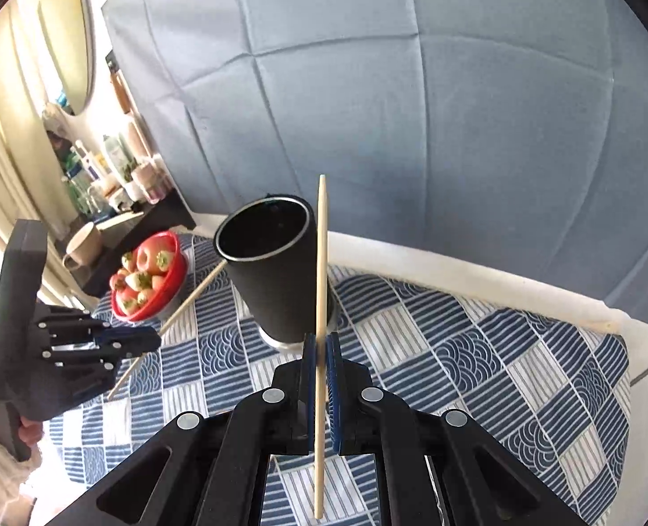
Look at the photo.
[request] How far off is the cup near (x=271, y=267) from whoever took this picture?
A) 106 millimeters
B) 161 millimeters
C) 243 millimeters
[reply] C) 243 millimeters
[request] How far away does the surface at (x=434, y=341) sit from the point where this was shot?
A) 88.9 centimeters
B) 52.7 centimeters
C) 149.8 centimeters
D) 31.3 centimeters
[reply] D) 31.3 centimeters
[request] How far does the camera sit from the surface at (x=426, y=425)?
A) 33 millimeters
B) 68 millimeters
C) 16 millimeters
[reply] B) 68 millimeters
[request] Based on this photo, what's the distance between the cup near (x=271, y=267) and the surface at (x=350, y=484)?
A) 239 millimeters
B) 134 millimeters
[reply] A) 239 millimeters
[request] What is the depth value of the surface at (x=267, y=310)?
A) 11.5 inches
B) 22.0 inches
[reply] A) 11.5 inches
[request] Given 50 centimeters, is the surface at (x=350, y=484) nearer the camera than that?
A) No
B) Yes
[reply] B) Yes
